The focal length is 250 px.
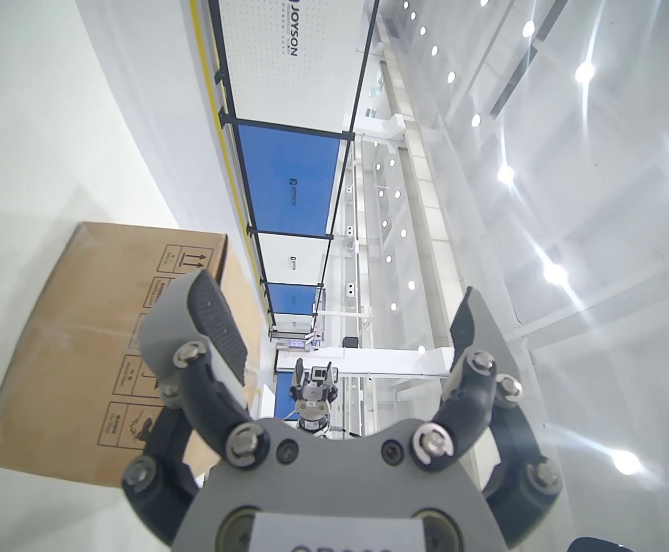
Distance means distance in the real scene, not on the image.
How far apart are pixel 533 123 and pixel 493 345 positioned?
20.300ft

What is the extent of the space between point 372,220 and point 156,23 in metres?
7.327

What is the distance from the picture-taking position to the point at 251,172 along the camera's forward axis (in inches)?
102.24

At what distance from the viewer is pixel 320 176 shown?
8.606ft

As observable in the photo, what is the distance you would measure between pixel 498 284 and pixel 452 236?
5.878 ft

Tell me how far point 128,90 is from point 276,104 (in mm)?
1196

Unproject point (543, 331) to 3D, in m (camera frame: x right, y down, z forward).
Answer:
(3.493, 0.963, 4.168)

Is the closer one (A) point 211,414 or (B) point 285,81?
(A) point 211,414

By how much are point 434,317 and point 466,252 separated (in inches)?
70.06

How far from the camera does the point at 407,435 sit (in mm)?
61

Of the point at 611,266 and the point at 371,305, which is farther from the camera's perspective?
the point at 371,305

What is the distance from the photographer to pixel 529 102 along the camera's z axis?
4.387 m

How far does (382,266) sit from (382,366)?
3200 millimetres

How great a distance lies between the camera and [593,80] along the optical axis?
3.315 m

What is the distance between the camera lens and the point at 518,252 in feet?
15.372

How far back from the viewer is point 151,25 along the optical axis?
1.122 metres

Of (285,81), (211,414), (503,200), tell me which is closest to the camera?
(211,414)

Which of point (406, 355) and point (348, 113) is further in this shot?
point (406, 355)

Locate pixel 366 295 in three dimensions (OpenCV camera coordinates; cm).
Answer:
(77.6, 59.2, 761.3)

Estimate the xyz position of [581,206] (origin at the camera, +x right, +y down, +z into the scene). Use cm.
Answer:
(373.9, -107.7, 365.0)

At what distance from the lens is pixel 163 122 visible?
136.7cm

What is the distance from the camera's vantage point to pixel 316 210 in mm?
3050

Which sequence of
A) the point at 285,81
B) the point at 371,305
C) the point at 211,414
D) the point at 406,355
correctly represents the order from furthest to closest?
the point at 371,305 → the point at 406,355 → the point at 285,81 → the point at 211,414
